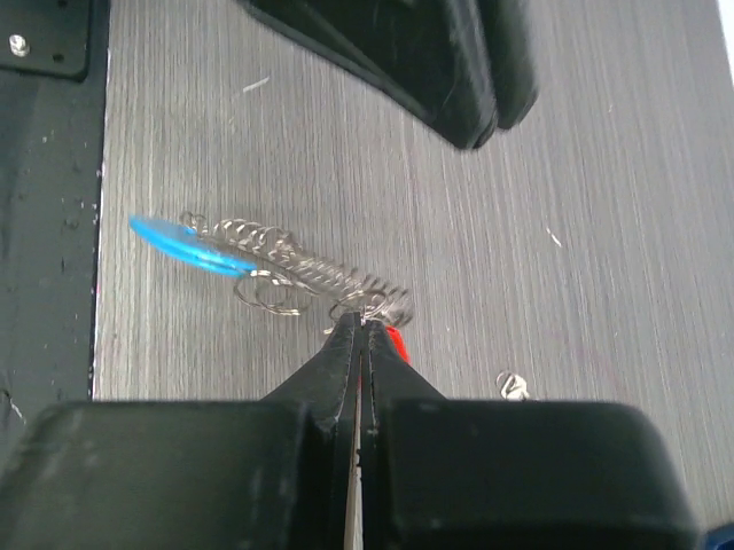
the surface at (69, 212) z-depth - 28.0 cm
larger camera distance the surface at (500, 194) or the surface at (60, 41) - The surface at (500, 194)
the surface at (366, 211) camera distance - 35.4 cm
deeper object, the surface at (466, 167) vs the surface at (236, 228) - The surface at (466, 167)
